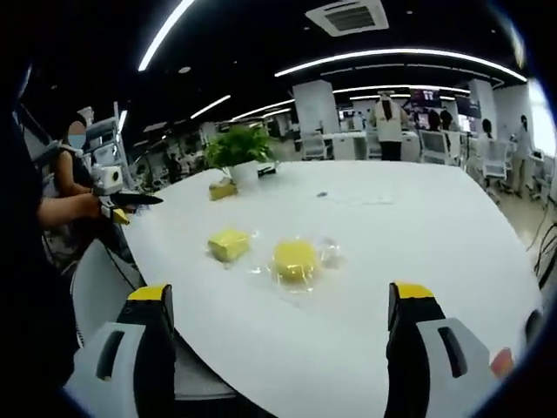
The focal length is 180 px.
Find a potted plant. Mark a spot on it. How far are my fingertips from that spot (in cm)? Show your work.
Where the fingertips would meet: at (295, 281), depth ≈ 12.8 cm
Potted plant: at (237, 150), depth ≈ 81.1 cm
Forward = object depth - fingertip depth = 81.1 - 12.8 = 68.3 cm
Right of the fingertips ≈ -21.0 cm
Down from the fingertips ≈ -31.4 cm
Straight-line distance = √(forward² + right² + down²) = √(68.3² + (-21.0)² + (-31.4)²) = 78.1 cm
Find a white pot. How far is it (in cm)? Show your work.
Pixel: (244, 176)
Opposite edges: (232, 179), (256, 173)
Apparent size = √((256 - 232)² + (179 - 173)²) = 25 px
Real size ≈ 12.6 cm
Distance from the camera = focal length · real size / apparent size = 180 · 12.6 / 25 = 90.7 cm
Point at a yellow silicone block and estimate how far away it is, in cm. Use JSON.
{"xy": [229, 244], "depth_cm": 38.5}
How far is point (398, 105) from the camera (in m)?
1.903
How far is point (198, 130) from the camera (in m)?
4.928
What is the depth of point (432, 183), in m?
0.547
